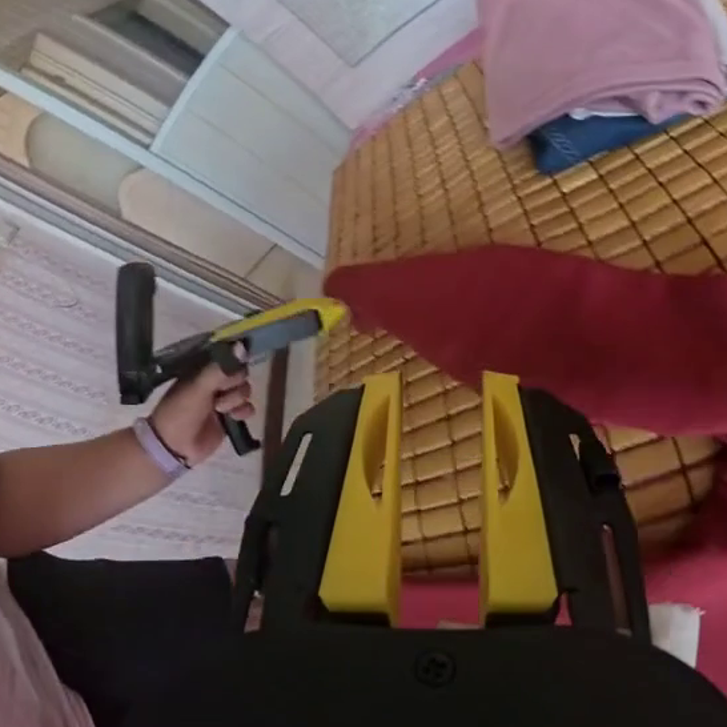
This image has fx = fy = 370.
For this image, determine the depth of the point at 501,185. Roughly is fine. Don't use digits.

thirty-four centimetres

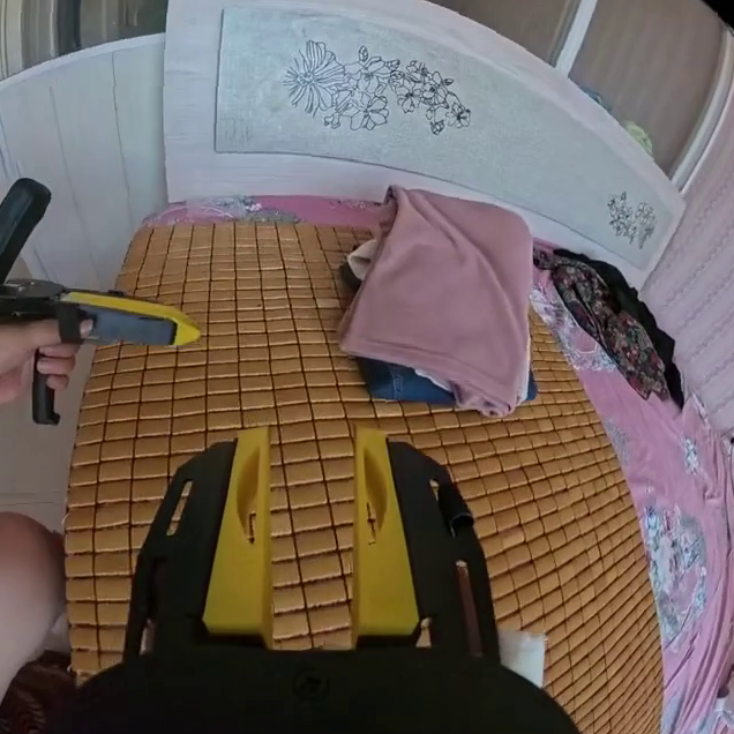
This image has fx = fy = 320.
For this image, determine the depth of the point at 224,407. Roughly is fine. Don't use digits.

thirty-three centimetres

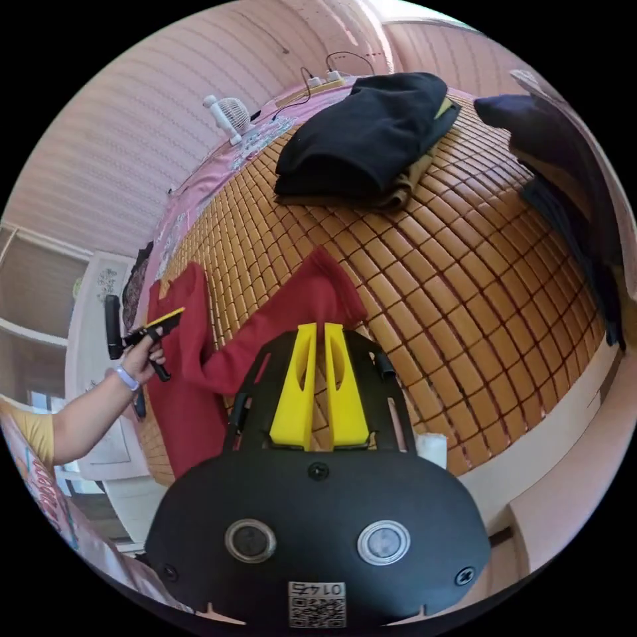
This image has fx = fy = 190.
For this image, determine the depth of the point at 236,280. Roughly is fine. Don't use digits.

thirty centimetres

